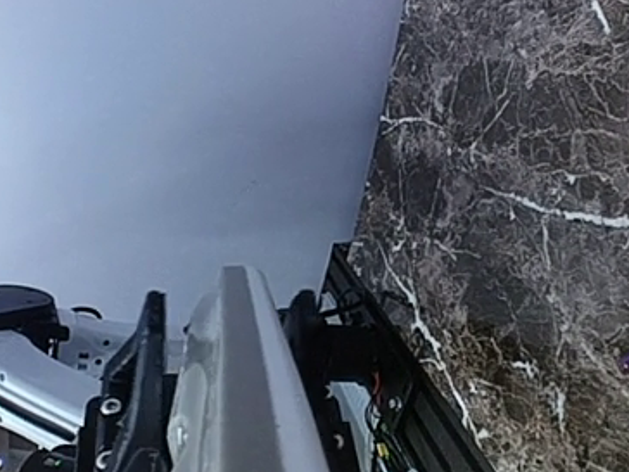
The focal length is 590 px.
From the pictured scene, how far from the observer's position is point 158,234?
0.752 m

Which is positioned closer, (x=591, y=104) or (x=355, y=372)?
(x=591, y=104)

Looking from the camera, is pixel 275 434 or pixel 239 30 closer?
pixel 275 434

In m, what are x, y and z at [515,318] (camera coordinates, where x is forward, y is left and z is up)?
(0.429, -0.152, -0.064)

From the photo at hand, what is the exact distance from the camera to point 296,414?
0.081 m

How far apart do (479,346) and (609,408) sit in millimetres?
152

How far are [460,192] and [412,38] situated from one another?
0.722ft

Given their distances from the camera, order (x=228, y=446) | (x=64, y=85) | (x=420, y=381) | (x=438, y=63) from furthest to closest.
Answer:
(x=64, y=85) → (x=438, y=63) → (x=420, y=381) → (x=228, y=446)

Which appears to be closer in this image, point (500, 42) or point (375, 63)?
point (500, 42)

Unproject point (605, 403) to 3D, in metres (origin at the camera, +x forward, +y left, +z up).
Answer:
(0.328, -0.180, -0.105)

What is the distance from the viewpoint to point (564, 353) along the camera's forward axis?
1.223ft

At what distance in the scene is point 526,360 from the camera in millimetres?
411

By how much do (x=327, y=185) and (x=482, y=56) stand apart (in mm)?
321

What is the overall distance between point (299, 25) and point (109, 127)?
267mm

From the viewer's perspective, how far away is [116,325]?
51.2cm

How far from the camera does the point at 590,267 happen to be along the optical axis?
0.360 m

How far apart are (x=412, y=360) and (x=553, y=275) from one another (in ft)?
0.693

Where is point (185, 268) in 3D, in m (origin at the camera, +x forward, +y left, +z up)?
(0.779, 0.171, -0.045)

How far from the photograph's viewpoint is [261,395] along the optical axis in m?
0.081

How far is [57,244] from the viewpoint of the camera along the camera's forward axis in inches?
28.61

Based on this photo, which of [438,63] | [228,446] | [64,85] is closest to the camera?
[228,446]

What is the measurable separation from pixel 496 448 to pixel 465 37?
14.34 inches

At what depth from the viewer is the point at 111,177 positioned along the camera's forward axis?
710mm
